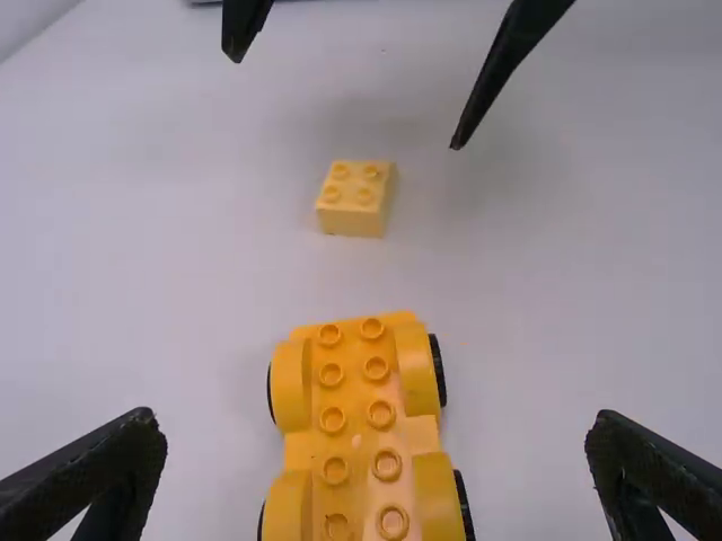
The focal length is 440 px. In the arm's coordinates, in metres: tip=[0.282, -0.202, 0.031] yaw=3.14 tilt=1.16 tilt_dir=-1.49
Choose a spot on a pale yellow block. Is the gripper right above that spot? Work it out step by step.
Pale yellow block: at (357, 192)
Going straight down, the gripper lands at: (404, 490)
Error right in the image ≈ -0.015 m
Error up in the image ≈ 0.131 m
Image right, in the arm's axes = (cos(yaw), sin(yaw)) = (cos(3.14), sin(3.14)) = (-1.000, 0.002)
Image up, in the arm's axes = (-sin(yaw), cos(yaw)) = (-0.002, -1.000)
Move = error right × image right + error up × image up = -0.015 × (-1.000, 0.002) + 0.131 × (-0.002, -1.000) = (0.015, -0.131) m
Goal = tip + move = (0.282, -0.202) + (0.015, -0.131) = (0.297, -0.333) m
Distance to move = √(0.015² + (-0.131)²) = 0.132 m
Lined up (within 0.02 m)? 0.132 ≥ 0.02, so no
